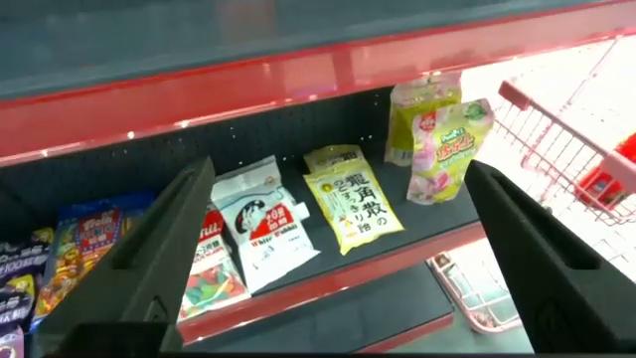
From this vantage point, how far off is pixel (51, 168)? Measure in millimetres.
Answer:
About 565 mm.
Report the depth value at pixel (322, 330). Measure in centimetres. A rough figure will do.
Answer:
Roughly 86 cm.
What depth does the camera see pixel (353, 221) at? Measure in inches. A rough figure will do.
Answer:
Somewhere near 24 in.
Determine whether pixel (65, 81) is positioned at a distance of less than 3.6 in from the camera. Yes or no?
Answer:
No
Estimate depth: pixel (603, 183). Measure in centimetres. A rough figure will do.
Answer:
Looks like 53 cm.
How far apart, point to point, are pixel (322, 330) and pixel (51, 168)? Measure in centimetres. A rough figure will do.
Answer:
That's roughly 70 cm.
